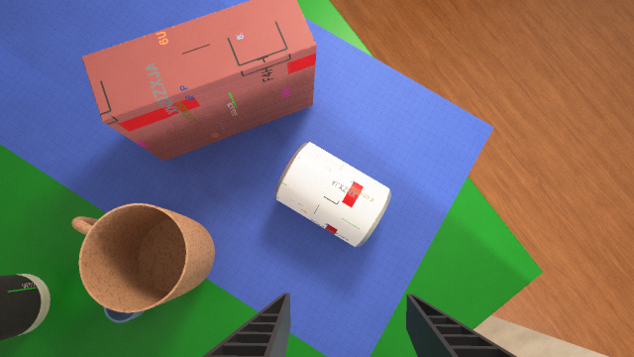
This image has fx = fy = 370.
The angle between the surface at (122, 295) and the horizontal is 89 deg.
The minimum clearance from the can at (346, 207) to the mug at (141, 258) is 8.5 cm.
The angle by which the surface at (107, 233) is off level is 90 deg.
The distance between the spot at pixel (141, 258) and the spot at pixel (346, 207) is 24.3 cm.
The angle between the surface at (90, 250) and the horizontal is 90 deg.
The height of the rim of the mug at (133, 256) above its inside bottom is 10.7 cm.
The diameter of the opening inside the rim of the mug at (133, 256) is 8.8 cm.
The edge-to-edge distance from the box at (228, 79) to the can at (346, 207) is 5.4 cm.
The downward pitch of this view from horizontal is 79 deg.
